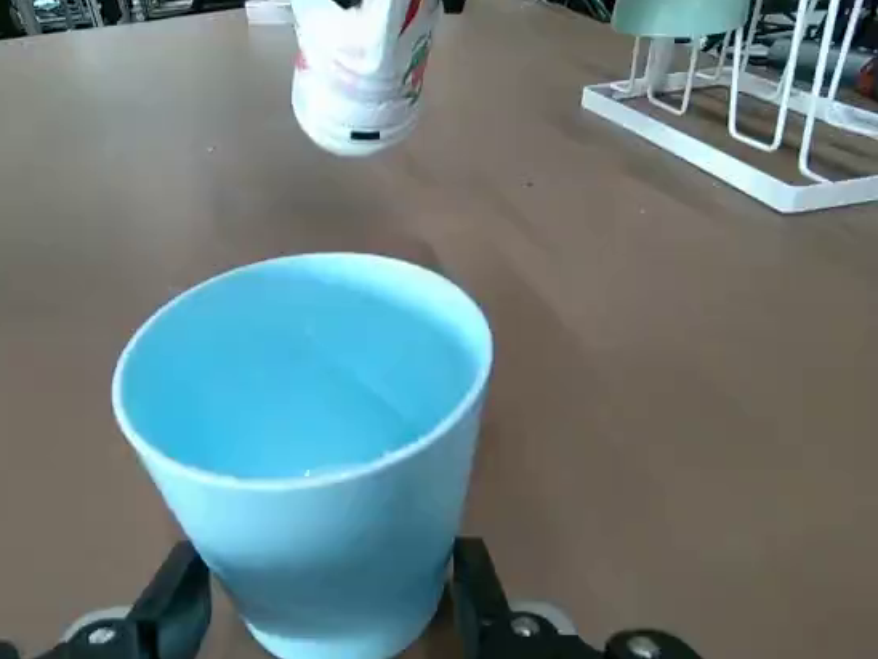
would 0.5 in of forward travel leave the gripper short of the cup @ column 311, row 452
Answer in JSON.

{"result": true}

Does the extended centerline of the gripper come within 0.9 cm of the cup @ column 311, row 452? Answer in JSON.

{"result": false}

